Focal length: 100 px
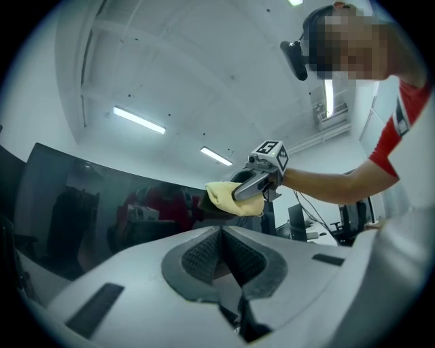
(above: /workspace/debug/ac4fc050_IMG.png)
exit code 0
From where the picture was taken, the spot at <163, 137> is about 2.8 metres away.
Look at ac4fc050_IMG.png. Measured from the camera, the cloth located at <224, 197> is 0.2 metres away.
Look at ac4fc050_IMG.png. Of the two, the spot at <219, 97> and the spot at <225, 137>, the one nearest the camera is the spot at <219, 97>.
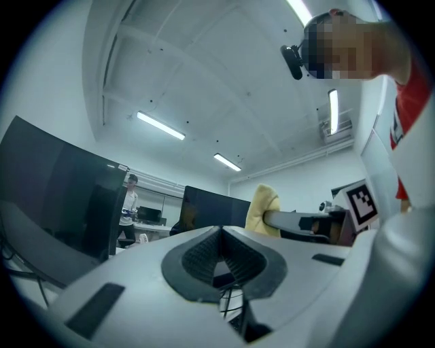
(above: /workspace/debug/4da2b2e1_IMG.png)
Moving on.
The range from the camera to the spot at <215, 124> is 2.7 metres.
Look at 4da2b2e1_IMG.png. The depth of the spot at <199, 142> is 3.3 metres.
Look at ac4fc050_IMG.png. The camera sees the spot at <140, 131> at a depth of 2.4 metres.
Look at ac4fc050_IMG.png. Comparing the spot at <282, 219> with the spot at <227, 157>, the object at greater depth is the spot at <227, 157>.
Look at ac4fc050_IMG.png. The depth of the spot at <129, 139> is 2.5 metres.
